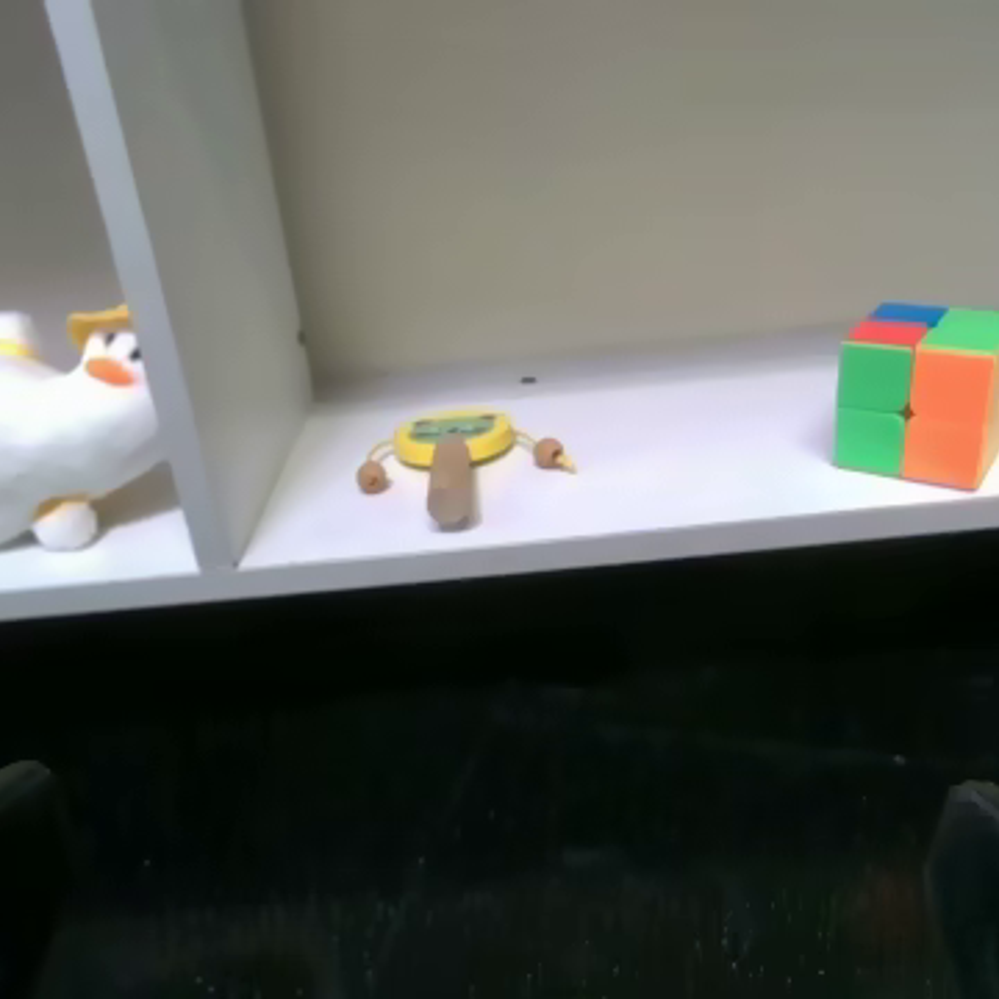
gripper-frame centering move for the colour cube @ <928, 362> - Right 0.139 meters, then down 0.027 meters
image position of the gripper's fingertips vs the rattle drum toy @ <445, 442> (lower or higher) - Lower
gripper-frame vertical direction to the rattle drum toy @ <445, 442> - Down
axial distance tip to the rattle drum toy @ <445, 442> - 0.264 meters
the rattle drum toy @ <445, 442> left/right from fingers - Left 0.027 meters
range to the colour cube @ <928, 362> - 0.304 meters
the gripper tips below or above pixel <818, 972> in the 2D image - Above
